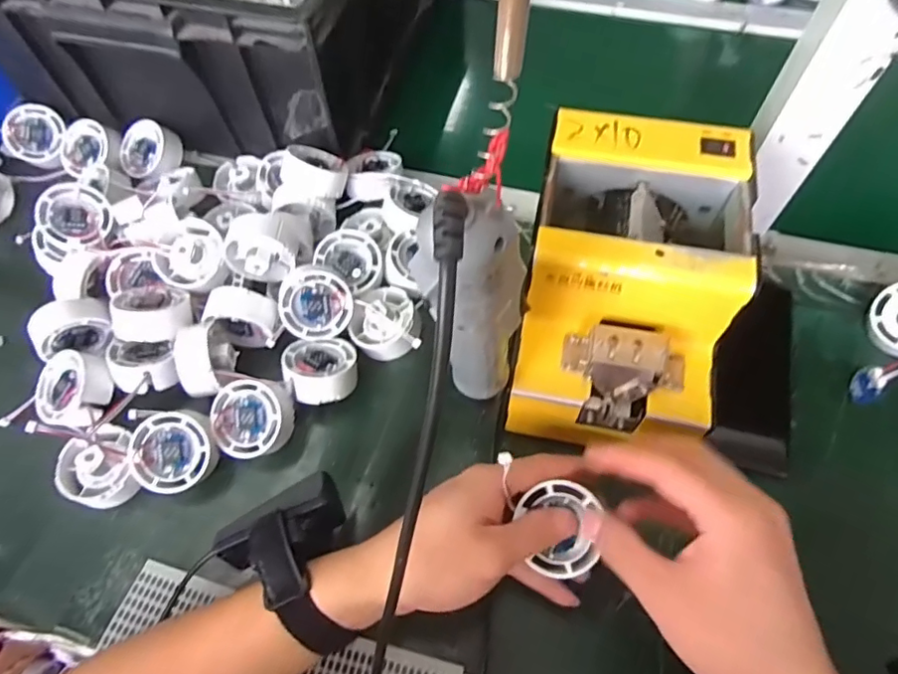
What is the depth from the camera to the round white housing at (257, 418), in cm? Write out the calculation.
Edges: (209, 417), (295, 417)
True size across the line of sight ≈ 6.2 cm
Apparent size = 295 − 209 = 86 px
Focal length ≈ 570 px
Distance from the camera = focal length × true size ÷ apparent size = 570 × 6.2 ÷ 86 = 41.1 cm
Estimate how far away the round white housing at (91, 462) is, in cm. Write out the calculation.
Edges: (54, 484), (139, 484)
True size across the line of sight ≈ 6.0 cm
Apparent size = 139 − 54 = 85 px
Distance from the camera = focal length × true size ÷ apparent size = 570 × 6.0 ÷ 85 = 40.2 cm
